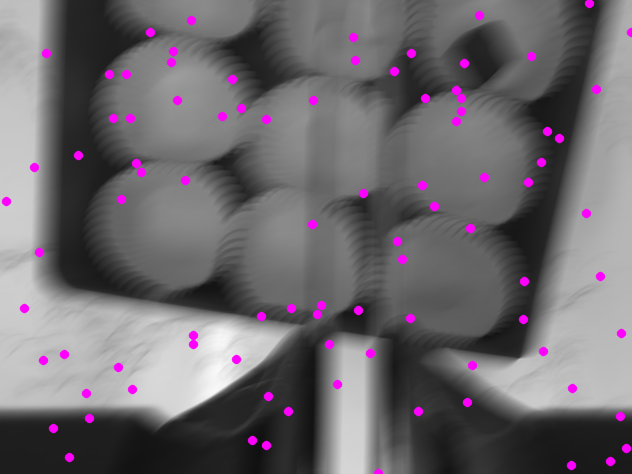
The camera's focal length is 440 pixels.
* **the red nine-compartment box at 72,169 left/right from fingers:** Left by 14.3 cm
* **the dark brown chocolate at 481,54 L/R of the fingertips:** Right
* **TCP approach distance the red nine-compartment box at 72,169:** 10.3 cm
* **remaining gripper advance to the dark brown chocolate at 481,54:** 15.3 cm
